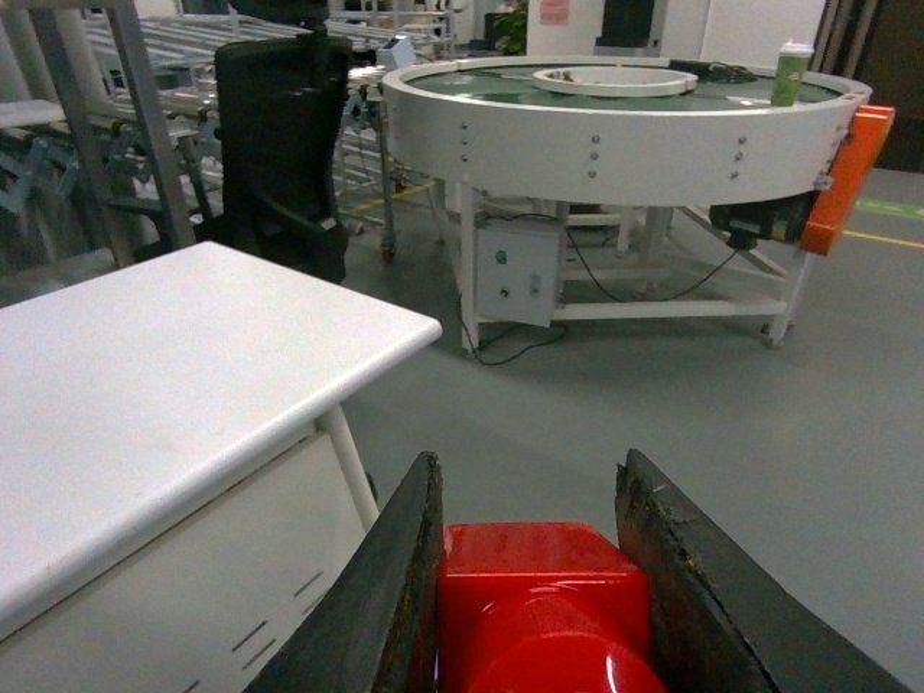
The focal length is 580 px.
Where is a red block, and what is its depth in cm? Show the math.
Position in the image: (543, 605)
Endpoints: (439, 607), (648, 607)
Size in pixels = 648 - 439 = 209 px
True size ≈ 2.9 cm
Distance from the camera = focal length * true size / size in pixels = 580 * 2.9 / 209 = 8.0 cm
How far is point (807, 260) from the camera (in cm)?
192.7
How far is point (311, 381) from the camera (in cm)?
59.2
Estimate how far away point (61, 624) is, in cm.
53.3
